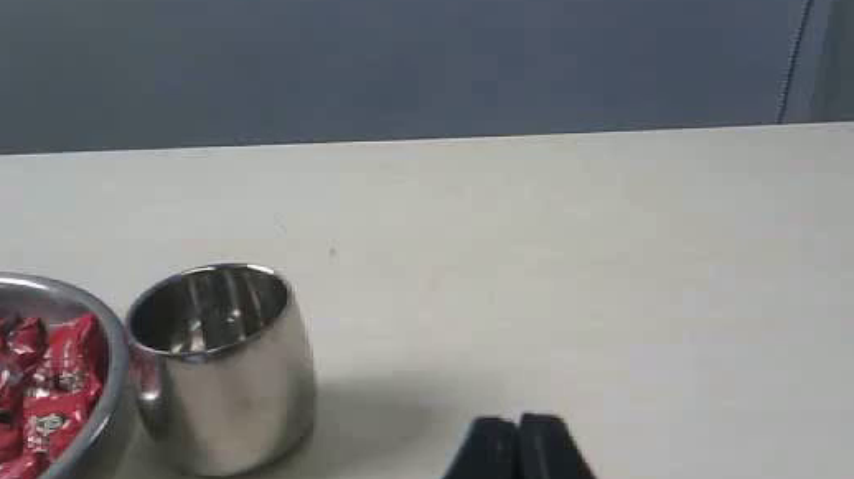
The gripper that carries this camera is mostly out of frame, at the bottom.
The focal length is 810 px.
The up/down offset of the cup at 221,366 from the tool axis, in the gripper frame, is 8 centimeters down.
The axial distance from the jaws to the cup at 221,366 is 19 centimeters.
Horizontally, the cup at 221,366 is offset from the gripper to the left.
